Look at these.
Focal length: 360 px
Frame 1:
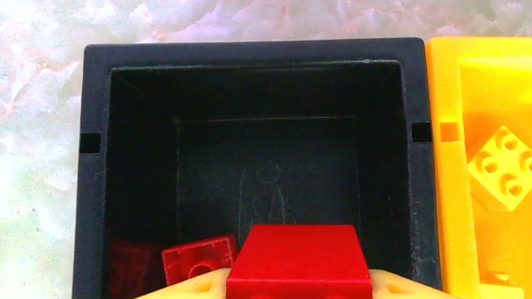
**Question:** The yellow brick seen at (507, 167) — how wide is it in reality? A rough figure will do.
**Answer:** 31 millimeters.

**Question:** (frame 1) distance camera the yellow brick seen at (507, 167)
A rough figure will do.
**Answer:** 180 millimeters.

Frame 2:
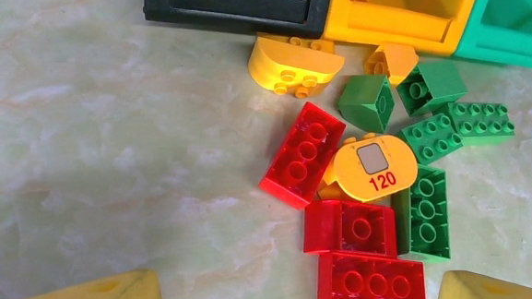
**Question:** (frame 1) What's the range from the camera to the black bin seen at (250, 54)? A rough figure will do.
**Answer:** 127 millimeters.

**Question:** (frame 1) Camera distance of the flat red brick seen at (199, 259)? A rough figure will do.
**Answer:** 166 millimeters.

